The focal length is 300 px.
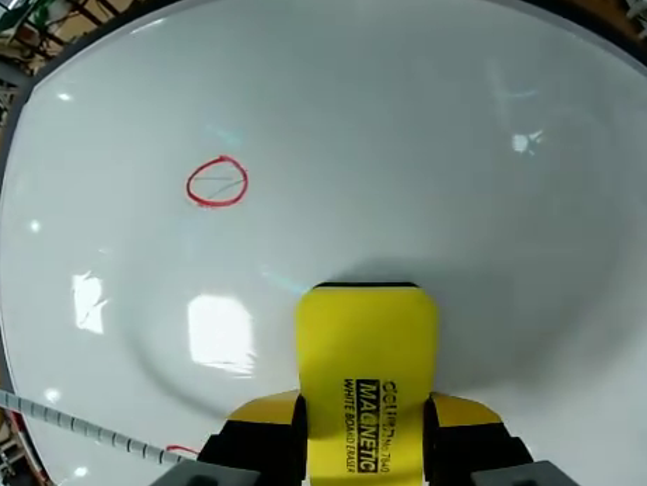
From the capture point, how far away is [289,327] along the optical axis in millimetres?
128

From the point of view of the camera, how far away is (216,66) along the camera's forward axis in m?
0.142

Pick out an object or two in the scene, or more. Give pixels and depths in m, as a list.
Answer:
- eraser (367,395): 0.090 m

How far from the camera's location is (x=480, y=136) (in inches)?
4.62

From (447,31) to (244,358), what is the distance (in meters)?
0.200

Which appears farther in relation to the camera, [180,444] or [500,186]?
[180,444]

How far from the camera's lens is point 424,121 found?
0.401ft

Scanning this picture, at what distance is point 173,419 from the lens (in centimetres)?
13.9

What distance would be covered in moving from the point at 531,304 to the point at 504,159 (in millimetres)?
69

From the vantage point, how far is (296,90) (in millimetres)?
133

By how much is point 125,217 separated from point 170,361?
0.086m

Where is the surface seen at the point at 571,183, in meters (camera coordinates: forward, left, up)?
(0.108, -0.123, 0.034)

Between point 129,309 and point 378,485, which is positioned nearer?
point 378,485

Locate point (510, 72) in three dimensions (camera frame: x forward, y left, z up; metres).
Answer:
(0.115, -0.094, 0.095)

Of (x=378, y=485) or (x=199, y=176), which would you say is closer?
(x=378, y=485)

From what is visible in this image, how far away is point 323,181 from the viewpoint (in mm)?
128

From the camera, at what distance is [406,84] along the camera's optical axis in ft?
0.407

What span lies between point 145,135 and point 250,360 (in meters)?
0.142
